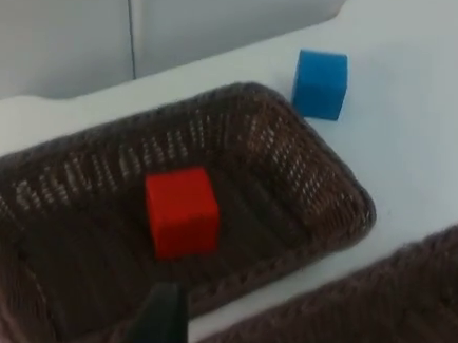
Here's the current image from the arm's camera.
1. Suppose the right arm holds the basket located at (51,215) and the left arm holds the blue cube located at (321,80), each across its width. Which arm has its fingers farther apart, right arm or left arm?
right arm
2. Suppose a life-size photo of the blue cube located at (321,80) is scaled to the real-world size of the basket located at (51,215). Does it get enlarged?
yes
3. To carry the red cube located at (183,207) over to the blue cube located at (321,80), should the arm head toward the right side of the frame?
yes
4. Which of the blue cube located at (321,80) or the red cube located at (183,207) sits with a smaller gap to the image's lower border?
the red cube
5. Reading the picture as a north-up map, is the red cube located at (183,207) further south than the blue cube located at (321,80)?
yes
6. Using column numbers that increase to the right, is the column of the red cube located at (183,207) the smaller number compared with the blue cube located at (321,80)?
yes
